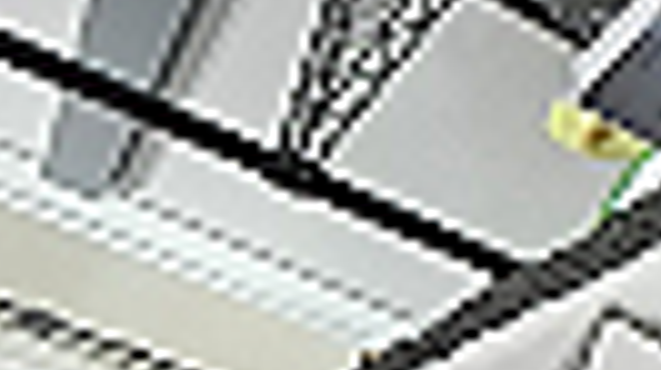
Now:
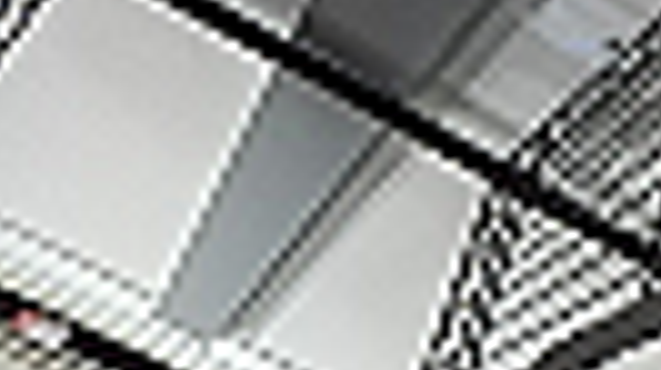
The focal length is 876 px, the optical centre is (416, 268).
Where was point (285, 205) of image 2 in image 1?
[159, 0]
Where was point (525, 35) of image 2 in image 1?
out of view
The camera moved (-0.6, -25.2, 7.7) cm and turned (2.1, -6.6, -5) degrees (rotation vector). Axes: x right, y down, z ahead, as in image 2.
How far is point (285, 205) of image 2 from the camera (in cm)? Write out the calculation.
Match in image 1: (159, 0)
Lens distortion: small
Corrected for the turn = (159, 0) rotated by (-2.1, 6.6, 5) degrees = (289, 25)
Disparity in y = 25 − 205 = -180 px
Pixels from centre = 25 − 268 = -243 px
Depth = (focal length × move down − pixels from centre × move ahead) / disparity = (876 × (-25.2) − (-243) × 7.7) / (-180) = (-22075.2 − (-1871.1)) / (-180) = -20204.1 / (-180) = 112.2 cm
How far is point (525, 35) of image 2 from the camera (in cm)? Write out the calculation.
Match in image 1: out of view, so can't triangulate
Depth ≈ 77.6 cm
